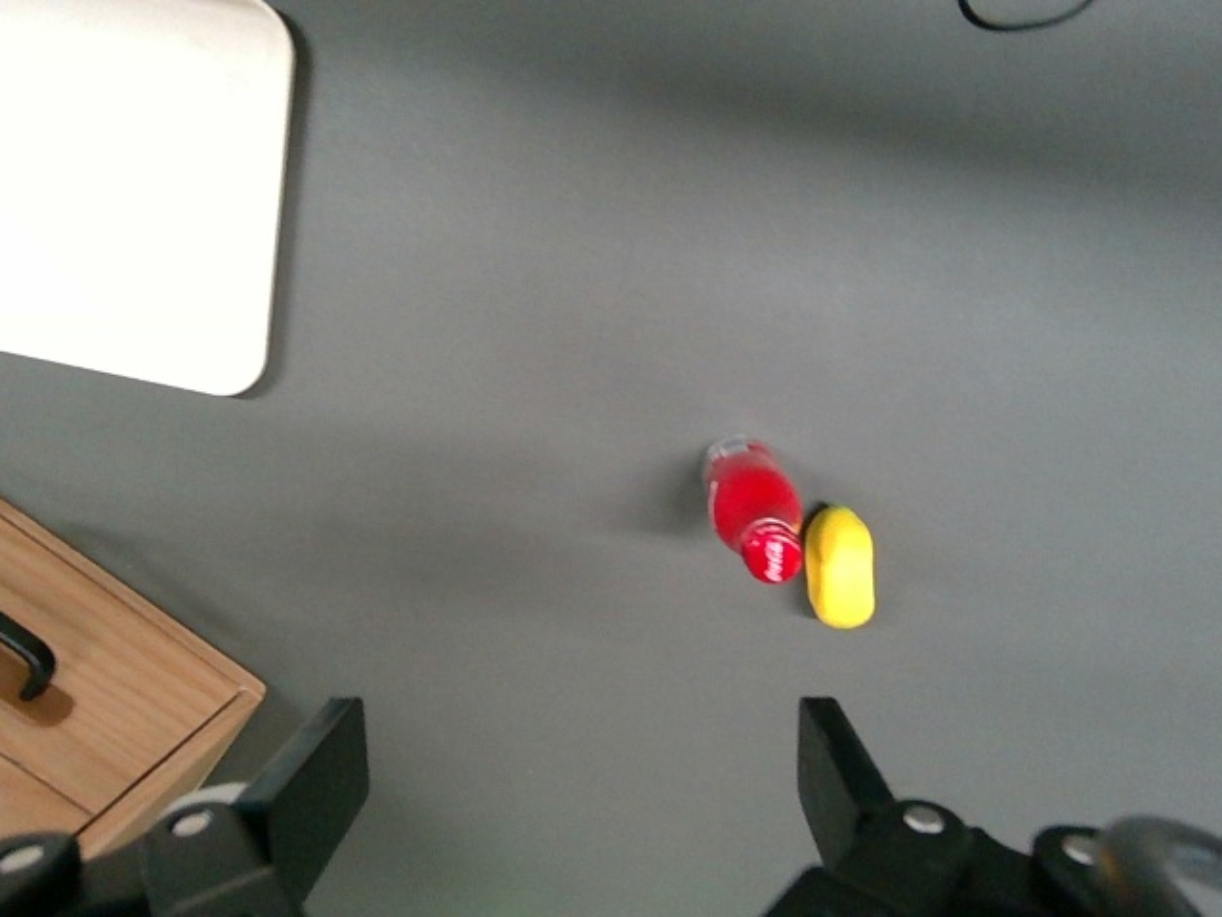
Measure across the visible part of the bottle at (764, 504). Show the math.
Actual span: about 5.3 cm
Edges: (714, 529), (795, 489)
Span in pixels = sqrt((795 - 714)^2 + (529 - 489)^2) = 90 px
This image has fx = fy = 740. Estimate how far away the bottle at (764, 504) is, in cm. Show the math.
Depth = focal length * actual span / span in pixels = 740 * 5.3 / 90 = 43.6 cm
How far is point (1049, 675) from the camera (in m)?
0.551
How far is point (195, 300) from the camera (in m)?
0.516
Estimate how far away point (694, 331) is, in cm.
50.9
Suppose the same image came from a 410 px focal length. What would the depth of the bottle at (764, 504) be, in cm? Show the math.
Depth = focal length * actual span / span in pixels = 410 * 5.3 / 90 = 24.1 cm
